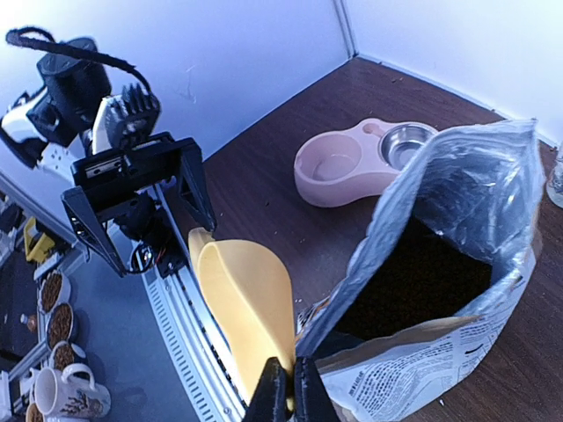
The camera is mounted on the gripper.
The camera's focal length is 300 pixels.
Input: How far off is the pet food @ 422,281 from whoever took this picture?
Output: 35.9 centimeters
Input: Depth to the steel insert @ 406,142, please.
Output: 53.7 centimeters
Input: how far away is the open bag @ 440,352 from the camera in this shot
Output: 19.7 centimeters
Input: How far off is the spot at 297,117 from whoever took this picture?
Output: 73.3 centimeters
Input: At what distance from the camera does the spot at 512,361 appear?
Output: 29.1 centimeters
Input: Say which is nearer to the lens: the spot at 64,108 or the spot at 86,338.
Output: the spot at 64,108
